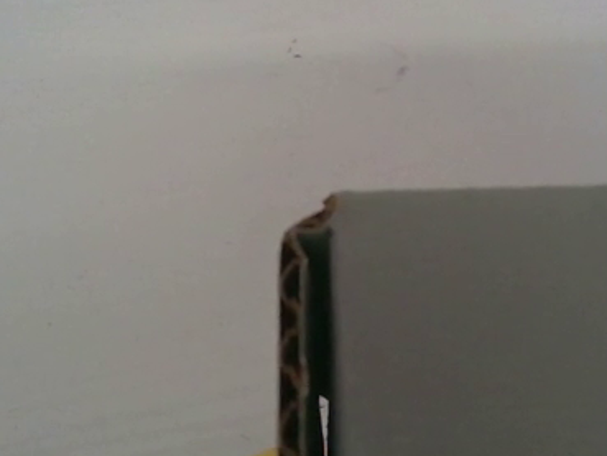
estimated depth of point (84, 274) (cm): 19.2
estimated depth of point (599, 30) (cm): 23.9
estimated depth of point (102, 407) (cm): 17.8
